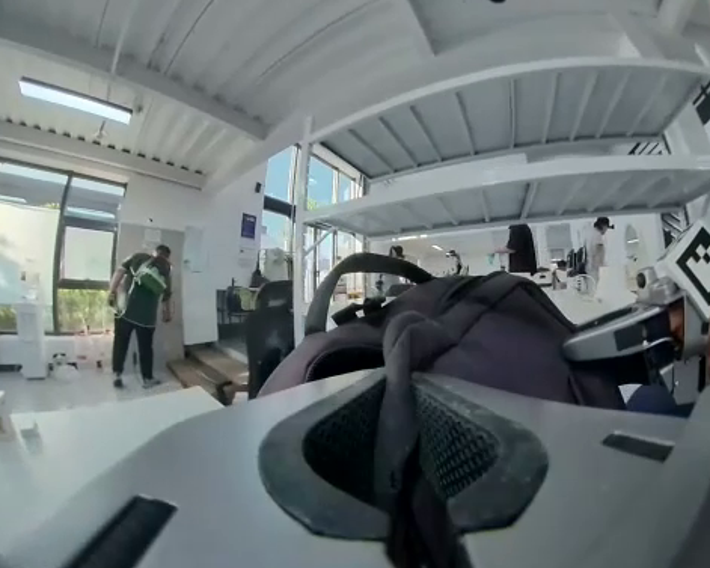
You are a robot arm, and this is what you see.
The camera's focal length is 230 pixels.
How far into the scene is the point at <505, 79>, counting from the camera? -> Somewhere near 50.7 centimeters.
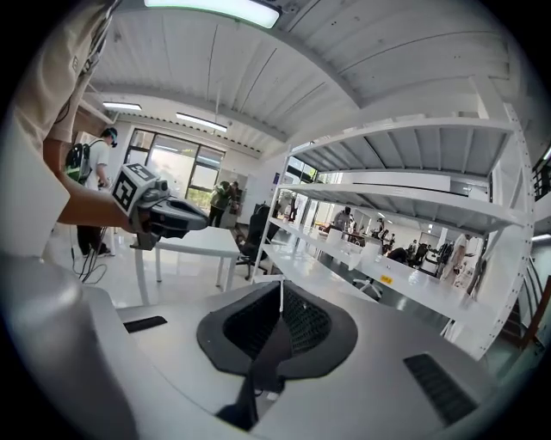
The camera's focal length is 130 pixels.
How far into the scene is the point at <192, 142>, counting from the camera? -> Somewhere near 363.1 centimeters.
